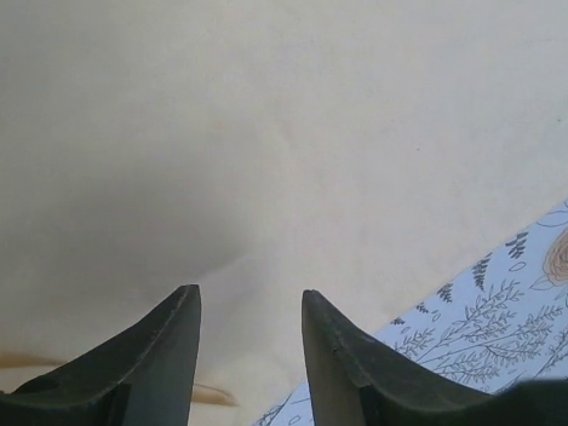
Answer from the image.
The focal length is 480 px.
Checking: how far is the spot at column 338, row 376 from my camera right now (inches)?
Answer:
approximately 3.3 inches
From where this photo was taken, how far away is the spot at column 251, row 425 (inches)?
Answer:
approximately 8.8 inches
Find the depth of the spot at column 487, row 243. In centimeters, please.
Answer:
approximately 21.8 centimeters
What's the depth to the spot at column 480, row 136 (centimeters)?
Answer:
approximately 18.6 centimeters
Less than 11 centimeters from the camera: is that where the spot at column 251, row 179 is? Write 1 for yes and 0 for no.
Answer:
0
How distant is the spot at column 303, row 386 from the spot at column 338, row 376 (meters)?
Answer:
approximately 0.148 meters
